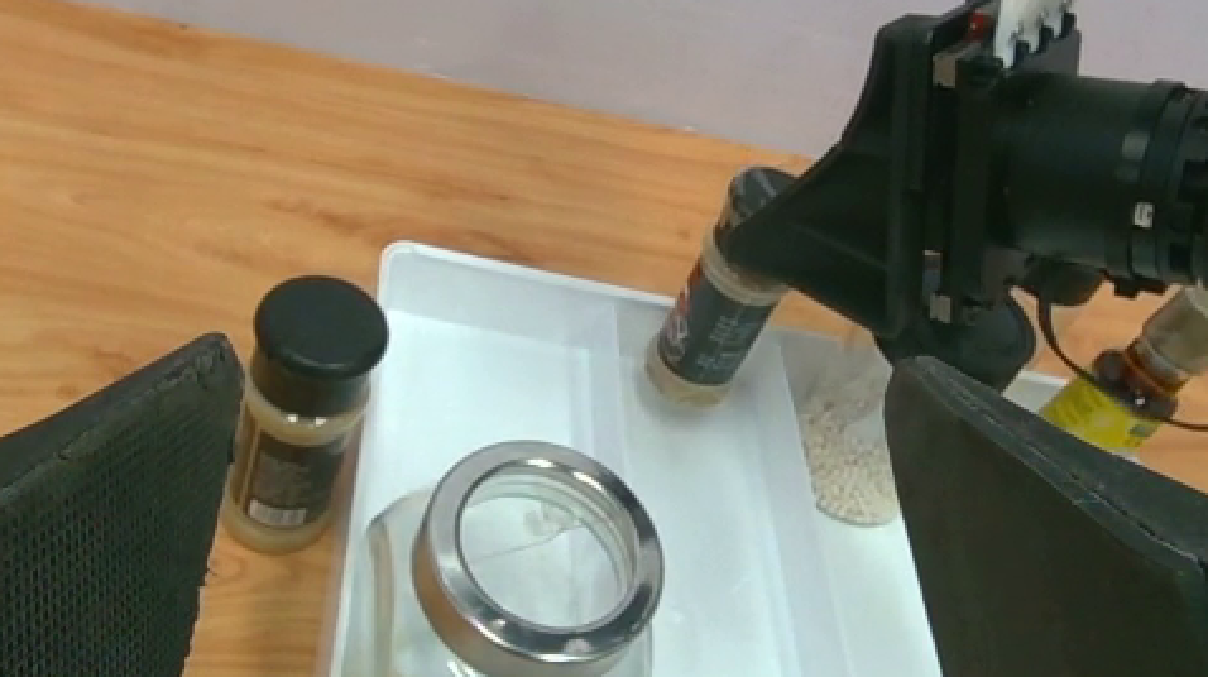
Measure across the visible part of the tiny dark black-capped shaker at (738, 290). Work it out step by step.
True size ≈ 3.4 cm
Edge pixels: (693, 268), (773, 307)
Size in the image = √((773 - 693)² + (307 - 268)²) = 89 px
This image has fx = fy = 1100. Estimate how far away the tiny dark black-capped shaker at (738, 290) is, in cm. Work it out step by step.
Depth = focal length · true size / size in the image = 1100 · 3.4 / 89 = 42.0 cm
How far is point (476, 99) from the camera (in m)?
0.629
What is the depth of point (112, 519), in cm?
10.5
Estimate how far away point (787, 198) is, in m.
0.378
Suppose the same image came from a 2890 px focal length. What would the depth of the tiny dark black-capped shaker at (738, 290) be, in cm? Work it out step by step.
Depth = focal length · true size / size in the image = 2890 · 3.4 / 89 = 110.4 cm
